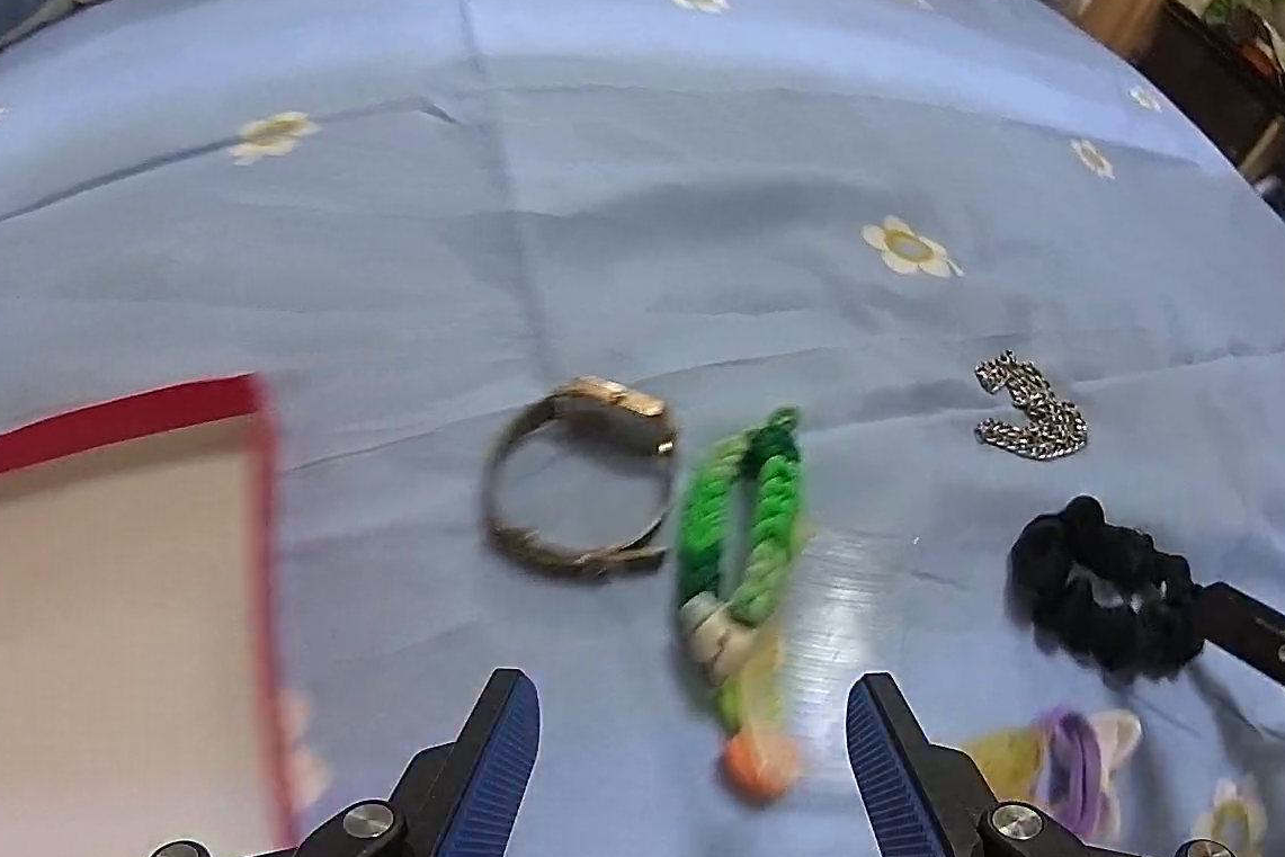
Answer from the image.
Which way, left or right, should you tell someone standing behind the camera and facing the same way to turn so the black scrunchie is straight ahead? Right.
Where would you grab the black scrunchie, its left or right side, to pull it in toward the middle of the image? Left.
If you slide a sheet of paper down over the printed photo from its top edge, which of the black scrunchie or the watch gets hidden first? The watch.
